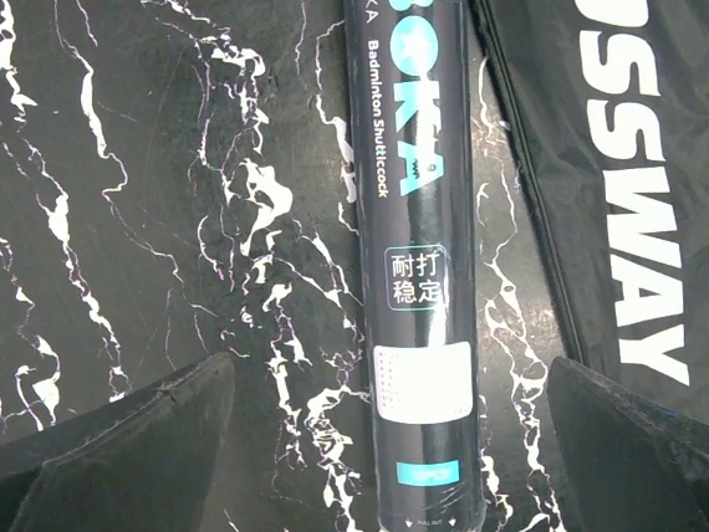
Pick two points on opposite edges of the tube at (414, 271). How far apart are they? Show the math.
Real size: about 6.2 cm
Endpoints: (363, 274), (474, 269)
Size in pixels = sqrt((474 - 363)^2 + (274 - 269)^2) = 111 px
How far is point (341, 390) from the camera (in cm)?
36.1
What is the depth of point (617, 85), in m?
0.344
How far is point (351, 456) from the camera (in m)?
0.369
